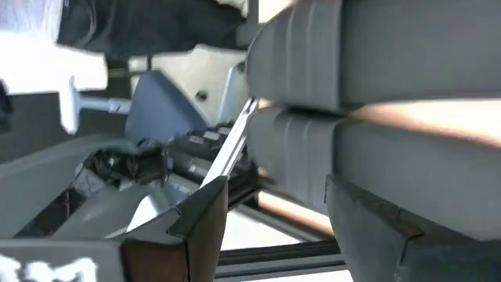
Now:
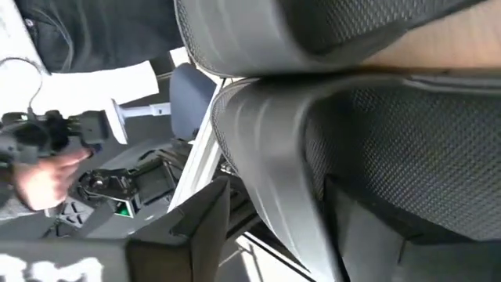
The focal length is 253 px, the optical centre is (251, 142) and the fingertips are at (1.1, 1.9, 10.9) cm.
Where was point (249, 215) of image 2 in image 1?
[249, 190]
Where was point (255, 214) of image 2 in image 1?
[255, 189]
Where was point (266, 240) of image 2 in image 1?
[257, 209]
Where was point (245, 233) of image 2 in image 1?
[239, 205]
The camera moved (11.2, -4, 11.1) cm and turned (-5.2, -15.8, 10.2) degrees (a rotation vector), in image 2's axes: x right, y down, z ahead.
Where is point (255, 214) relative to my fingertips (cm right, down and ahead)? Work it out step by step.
Same point in image 1: (255, 189)
Lens distortion: small
Corrected for the turn = (255, 189) rotated by (5.2, 15.8, -10.2) degrees = (333, 159)
Disparity in x = 333 - 255 = 78 px
Pixels from centre = 333 - 251 = 82 px
Depth = (focal length * move right - pixels from centre * move ahead) / disparity = (253 * 11.2 - 82 * 11.1) / 78 = (2833.6 - 910.2) / 78 = 1923.4 / 78 = 24.7 cm
Right of the camera = (x - centre x) * depth / focal length = (255 - 251) * 24.7 / 253 = 0.4 cm
Down from the camera = (y - centre y) * depth / focal length = (214 - 142) * 24.7 / 253 = 7.0 cm
From the fingertips = (right, down, depth) - fingertips = (0.4, 7.0, 24.7) - (1.1, 1.9, 10.9) = (-0.7, 5.1, 13.8) cm
Between the fingers? no
